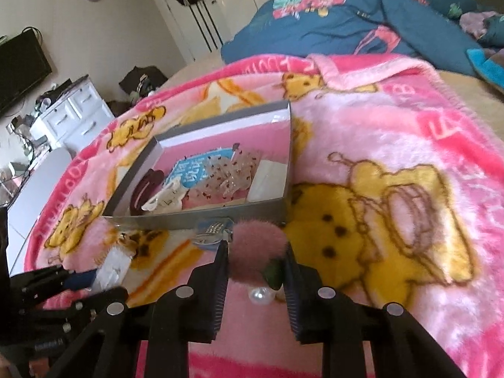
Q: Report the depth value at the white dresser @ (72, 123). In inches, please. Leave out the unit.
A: 45
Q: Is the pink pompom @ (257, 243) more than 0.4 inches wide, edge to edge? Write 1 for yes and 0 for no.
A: 1
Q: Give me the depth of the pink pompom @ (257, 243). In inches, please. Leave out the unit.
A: 5
